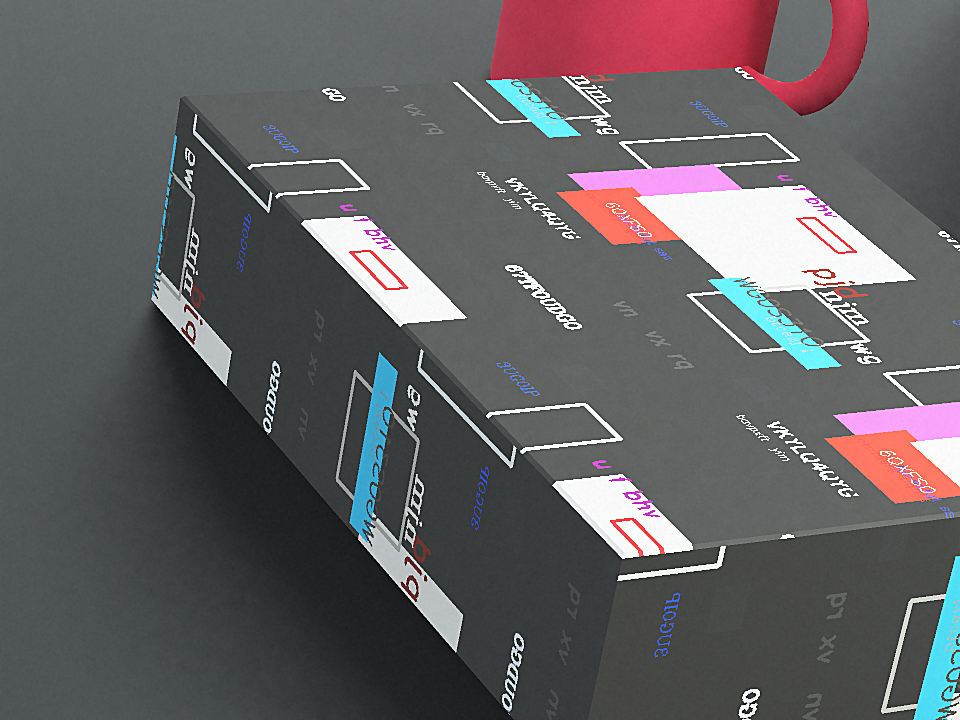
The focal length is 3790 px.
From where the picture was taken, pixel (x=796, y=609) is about 78 centimetres away.
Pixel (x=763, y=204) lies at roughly 91 centimetres from the camera.
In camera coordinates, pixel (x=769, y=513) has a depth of 77 centimetres.
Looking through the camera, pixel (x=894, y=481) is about 80 centimetres away.
